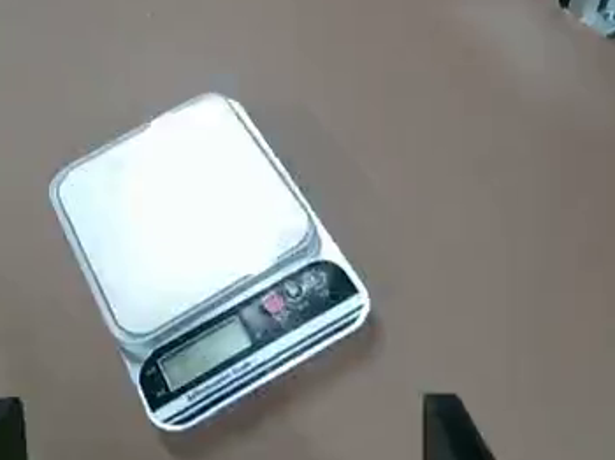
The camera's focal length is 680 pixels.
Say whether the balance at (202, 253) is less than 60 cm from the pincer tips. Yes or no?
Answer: yes
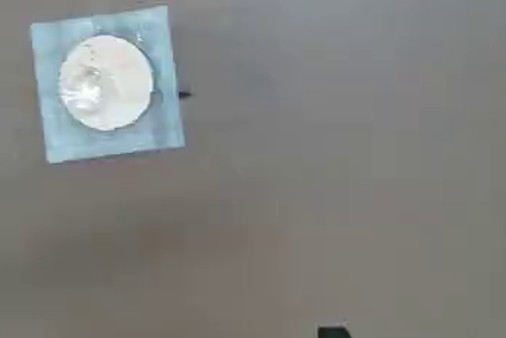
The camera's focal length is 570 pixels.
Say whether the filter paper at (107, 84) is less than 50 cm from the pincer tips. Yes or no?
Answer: yes
